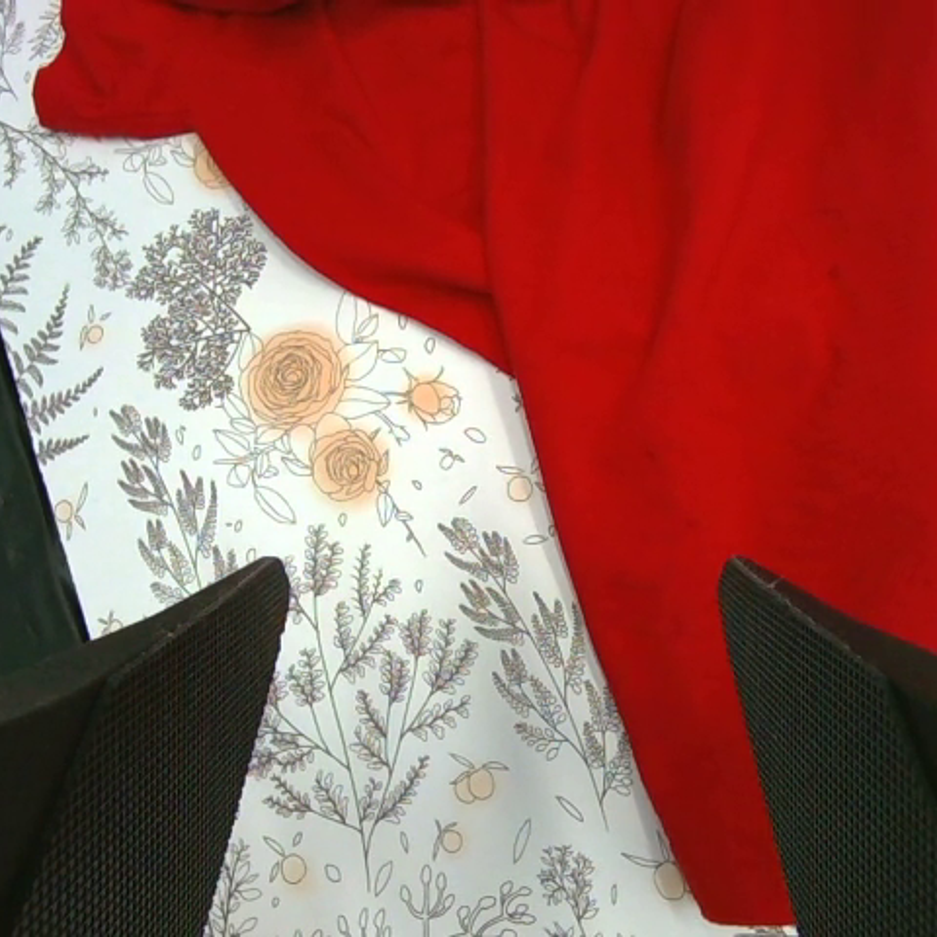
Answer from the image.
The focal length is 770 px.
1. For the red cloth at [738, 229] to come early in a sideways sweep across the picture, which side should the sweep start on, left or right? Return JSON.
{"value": "right"}
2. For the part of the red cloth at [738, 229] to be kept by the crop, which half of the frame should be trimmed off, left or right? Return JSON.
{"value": "left"}
